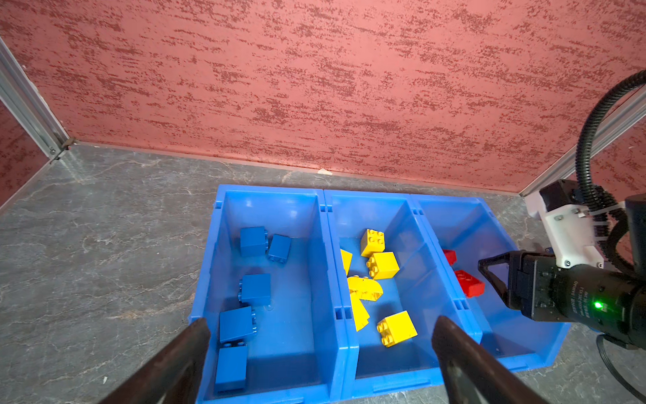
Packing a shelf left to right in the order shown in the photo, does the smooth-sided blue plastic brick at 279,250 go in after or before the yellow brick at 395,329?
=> before
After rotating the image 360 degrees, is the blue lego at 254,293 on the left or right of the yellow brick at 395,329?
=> left
